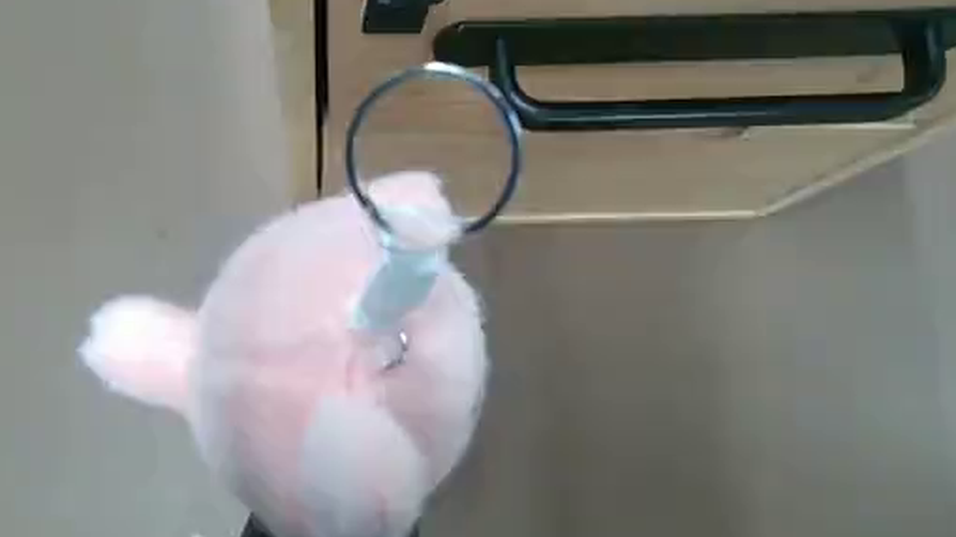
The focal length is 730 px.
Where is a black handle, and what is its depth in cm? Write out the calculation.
Location: (921, 38)
Edge pixels: (704, 17), (707, 126)
Size in pixels = √((707 − 704)² + (126 − 17)²) = 109 px
Actual size ≈ 3.9 cm
Distance from the camera = focal length × actual size / size in pixels = 730 × 3.9 / 109 = 26.1 cm
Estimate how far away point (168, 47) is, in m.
0.51
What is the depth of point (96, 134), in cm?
49.9
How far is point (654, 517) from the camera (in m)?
0.48
